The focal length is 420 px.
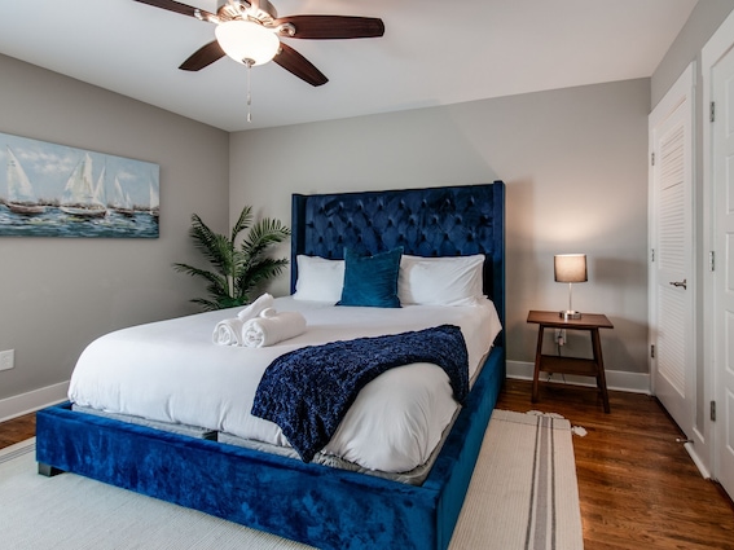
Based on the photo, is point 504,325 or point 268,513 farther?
point 504,325

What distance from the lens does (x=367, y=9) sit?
2.32 meters

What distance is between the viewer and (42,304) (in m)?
3.05

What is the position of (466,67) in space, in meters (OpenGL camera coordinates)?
(0.72, 1.50, -3.08)

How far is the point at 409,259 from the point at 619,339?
178cm

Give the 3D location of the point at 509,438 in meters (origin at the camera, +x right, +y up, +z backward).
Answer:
(0.84, -0.97, -2.53)

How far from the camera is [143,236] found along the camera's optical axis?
12.3 feet

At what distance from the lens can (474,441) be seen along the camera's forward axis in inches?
78.7

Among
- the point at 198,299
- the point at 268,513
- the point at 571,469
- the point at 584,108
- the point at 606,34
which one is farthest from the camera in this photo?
the point at 198,299

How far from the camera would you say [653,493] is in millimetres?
1978

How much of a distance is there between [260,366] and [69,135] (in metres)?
2.78

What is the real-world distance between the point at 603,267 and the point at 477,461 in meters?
2.06

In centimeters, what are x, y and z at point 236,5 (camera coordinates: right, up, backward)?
(-57, 116, -181)

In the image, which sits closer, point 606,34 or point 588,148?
point 606,34

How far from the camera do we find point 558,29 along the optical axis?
8.39ft

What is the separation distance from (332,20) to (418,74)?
4.65 feet

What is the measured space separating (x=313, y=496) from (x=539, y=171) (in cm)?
313

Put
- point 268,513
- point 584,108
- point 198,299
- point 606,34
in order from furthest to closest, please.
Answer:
1. point 198,299
2. point 584,108
3. point 606,34
4. point 268,513

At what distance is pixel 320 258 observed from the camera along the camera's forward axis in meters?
4.03

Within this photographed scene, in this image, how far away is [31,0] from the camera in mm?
2202

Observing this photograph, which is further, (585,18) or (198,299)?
(198,299)

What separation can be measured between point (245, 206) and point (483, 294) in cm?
281

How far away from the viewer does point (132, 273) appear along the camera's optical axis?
146 inches
